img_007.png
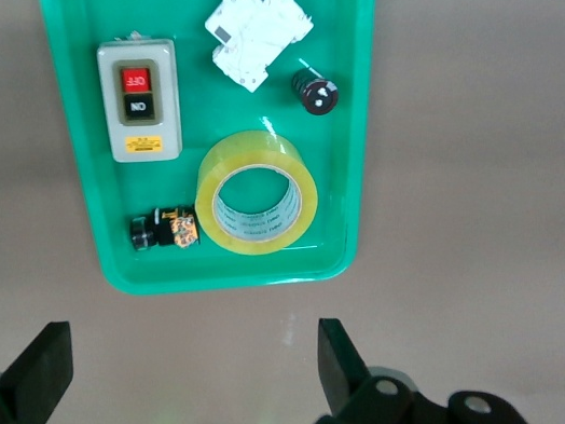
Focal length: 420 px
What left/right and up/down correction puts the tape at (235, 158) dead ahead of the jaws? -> 2.0 centimetres to the right and 5.5 centimetres up.
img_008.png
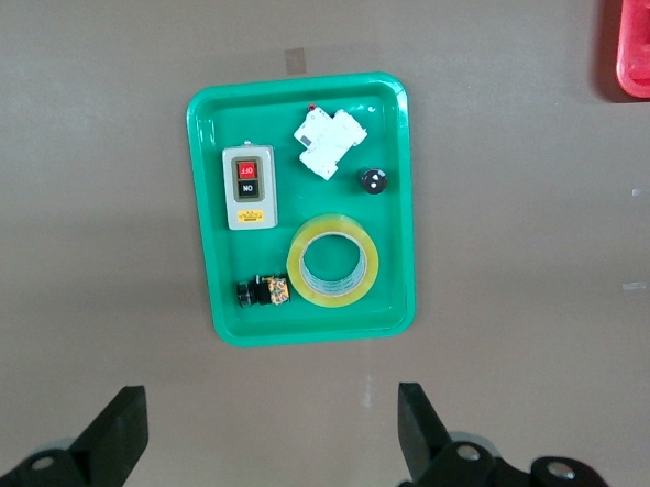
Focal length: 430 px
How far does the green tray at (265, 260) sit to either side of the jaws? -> 3.8 centimetres to the left.
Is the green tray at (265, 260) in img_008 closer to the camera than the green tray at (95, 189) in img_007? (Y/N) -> N.
